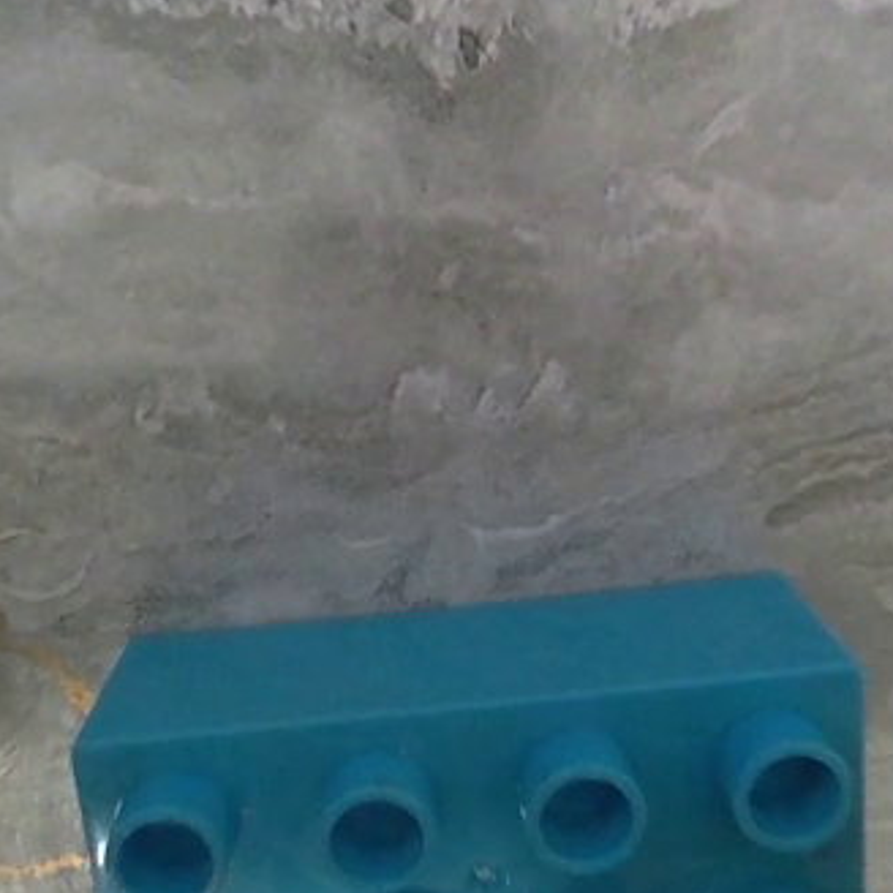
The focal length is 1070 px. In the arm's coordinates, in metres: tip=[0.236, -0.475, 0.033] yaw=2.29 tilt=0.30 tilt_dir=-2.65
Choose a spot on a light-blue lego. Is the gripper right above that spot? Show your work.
Light-blue lego: pixel (554, 804)
Where the gripper would land: (458, 765)
Gap right in the image ~ 0.008 m
Gap up in the image ~ 0.001 m
Image right, in the arm's axes = (cos(yaw), sin(yaw)) = (cos(2.29), sin(2.29)) = (-0.659, 0.752)
Image up, in the arm's axes = (-sin(yaw), cos(yaw)) = (-0.752, -0.659)
Move = gap right * image right + gap up * image up = 0.008 * (-0.659, 0.752) + 0.001 * (-0.752, -0.659) = (-0.006, 0.005) m
New position = tip + move = (0.236, -0.475) + (-0.006, 0.005) = (0.230, -0.470) m
Distance to move = sqrt((-0.006)**2 + 0.005**2) = 0.008 m
Lined up (within 0.02 m)? 0.008 < 0.02, so yes
